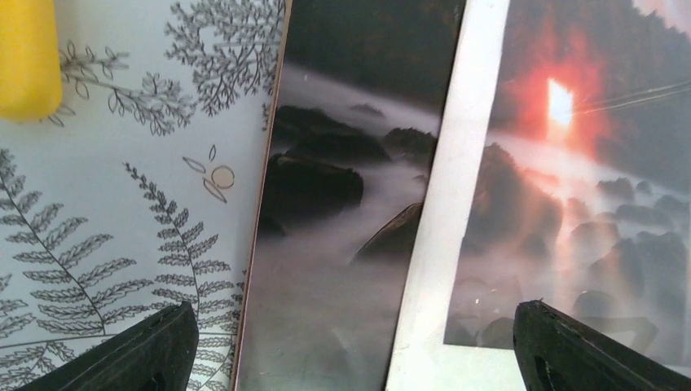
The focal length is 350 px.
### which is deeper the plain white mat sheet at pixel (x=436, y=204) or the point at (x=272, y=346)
the plain white mat sheet at pixel (x=436, y=204)

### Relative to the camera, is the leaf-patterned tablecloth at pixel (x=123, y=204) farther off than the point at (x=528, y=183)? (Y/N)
N

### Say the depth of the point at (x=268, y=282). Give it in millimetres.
about 120 mm

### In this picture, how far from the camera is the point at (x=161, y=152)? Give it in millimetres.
about 108 mm

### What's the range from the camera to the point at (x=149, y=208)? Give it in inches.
about 4 in

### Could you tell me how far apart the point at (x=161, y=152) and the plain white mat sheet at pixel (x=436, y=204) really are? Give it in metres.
about 0.10 m

